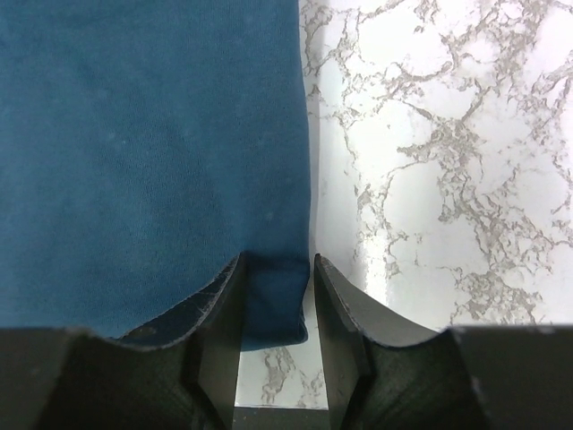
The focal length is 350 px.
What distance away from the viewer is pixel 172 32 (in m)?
0.157

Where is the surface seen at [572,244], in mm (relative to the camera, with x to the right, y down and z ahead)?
(120, 12, 144)

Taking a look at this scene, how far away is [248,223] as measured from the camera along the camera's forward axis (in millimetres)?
152

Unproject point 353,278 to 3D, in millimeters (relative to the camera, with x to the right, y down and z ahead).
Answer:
(30, 27, 152)

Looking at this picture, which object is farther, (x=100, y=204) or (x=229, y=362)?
(x=100, y=204)

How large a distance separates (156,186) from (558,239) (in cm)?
17.3

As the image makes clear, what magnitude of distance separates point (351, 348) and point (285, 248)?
8.3 cm

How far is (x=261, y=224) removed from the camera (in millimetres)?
151

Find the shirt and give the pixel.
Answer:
[153,134]

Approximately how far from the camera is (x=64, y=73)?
0.524 feet

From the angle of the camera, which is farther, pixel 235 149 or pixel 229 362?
pixel 235 149

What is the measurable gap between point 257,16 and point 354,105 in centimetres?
5.8

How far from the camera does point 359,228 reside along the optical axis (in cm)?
15.3

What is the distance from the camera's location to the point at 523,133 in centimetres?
14.9

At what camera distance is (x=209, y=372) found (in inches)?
2.97

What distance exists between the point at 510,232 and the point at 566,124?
51 mm

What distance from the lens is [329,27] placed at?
16.0cm
